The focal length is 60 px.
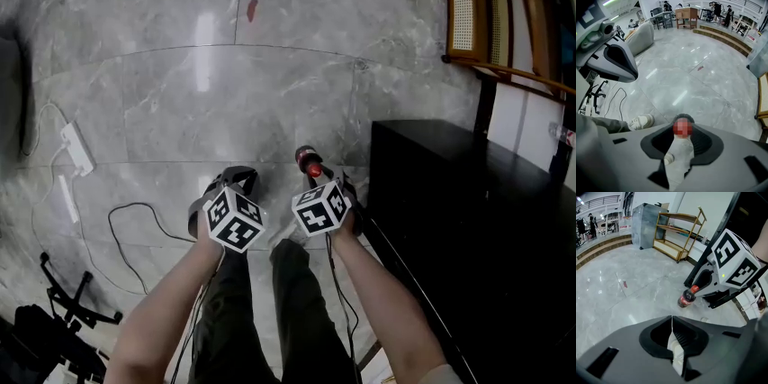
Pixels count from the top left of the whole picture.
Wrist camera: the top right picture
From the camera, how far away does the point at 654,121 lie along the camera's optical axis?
1.356 ft

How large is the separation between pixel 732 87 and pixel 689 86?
1.406 ft

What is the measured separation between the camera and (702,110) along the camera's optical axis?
0.358m

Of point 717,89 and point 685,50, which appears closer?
point 717,89

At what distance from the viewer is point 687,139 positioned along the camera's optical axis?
321 millimetres

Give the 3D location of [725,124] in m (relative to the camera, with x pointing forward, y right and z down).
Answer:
(0.277, 0.383, 0.215)

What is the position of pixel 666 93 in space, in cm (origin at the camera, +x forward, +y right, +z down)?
(46.7, -4.8, -2.0)

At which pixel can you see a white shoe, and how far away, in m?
(640, 120), 0.363 m

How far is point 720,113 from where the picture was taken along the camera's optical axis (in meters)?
0.314

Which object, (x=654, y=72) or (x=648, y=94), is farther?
(x=654, y=72)

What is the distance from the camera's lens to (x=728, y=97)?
1.077 ft

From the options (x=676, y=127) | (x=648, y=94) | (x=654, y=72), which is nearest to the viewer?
(x=676, y=127)

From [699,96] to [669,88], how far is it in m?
0.246

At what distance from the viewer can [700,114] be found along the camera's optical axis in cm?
35.1

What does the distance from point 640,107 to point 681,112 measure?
1.193 feet

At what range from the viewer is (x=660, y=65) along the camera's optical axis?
1.995ft

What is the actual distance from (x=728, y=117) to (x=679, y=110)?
0.395m

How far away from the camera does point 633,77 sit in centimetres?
11.6
